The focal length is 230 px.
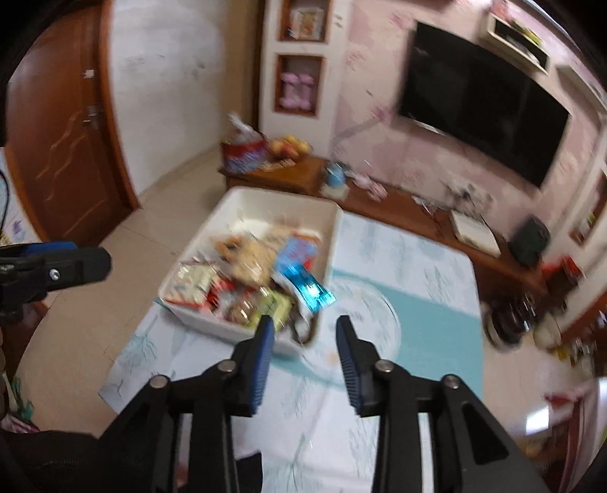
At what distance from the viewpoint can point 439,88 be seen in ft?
2.56

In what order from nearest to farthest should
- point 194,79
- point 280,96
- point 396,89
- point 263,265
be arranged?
point 263,265
point 396,89
point 280,96
point 194,79

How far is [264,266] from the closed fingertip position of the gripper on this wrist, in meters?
0.24

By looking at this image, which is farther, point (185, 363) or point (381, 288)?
point (381, 288)

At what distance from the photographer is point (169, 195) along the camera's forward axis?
1.67m

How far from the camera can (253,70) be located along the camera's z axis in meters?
1.85

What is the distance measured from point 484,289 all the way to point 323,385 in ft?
4.55

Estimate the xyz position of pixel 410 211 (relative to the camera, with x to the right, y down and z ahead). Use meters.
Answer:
(0.591, -0.273, 1.172)

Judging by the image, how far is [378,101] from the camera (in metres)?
1.01

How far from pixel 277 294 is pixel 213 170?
6.634 ft

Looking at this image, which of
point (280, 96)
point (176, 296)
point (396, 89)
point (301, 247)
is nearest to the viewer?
point (176, 296)

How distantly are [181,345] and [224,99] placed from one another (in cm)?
260.1

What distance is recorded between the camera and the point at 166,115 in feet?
4.69

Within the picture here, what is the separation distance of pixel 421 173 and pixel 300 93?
870mm

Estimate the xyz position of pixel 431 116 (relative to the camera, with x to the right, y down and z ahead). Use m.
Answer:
(0.670, -0.759, 0.908)

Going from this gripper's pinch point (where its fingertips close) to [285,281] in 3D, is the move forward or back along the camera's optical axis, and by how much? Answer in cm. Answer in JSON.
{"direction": "forward", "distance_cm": 20.8}

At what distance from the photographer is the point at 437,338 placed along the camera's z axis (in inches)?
14.80

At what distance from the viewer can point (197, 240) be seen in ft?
1.26

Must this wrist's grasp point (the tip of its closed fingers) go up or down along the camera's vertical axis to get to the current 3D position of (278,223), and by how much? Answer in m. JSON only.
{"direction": "up", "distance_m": 0.124}

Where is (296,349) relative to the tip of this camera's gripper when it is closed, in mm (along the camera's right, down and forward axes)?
(-11, 83, 167)

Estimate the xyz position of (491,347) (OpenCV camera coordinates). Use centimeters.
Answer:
(117.5, 54.5, 102.2)

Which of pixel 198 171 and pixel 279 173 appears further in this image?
pixel 198 171

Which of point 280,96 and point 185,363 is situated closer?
point 185,363

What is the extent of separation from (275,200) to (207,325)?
0.30 m

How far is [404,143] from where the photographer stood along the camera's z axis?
44.61 inches

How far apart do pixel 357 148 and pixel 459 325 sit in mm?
1198

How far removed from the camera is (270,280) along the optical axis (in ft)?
1.17
